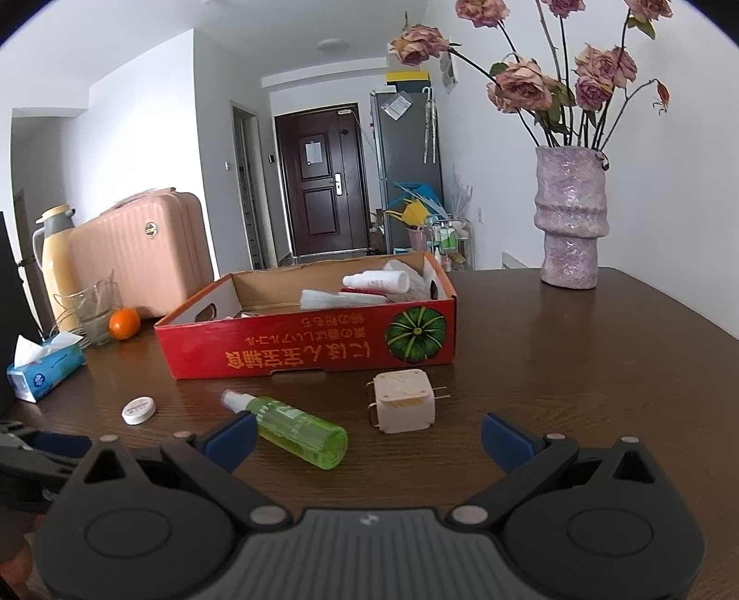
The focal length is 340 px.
Is the spot at pixel (x=130, y=486) more than 3.2 cm from where the picture was taken?
yes
I want to know how far the spot at pixel (x=280, y=80) is from the camera.
around 355 cm
Is it the spot at pixel (x=120, y=205) or the spot at pixel (x=433, y=423) that's farther from the camera?
the spot at pixel (x=120, y=205)
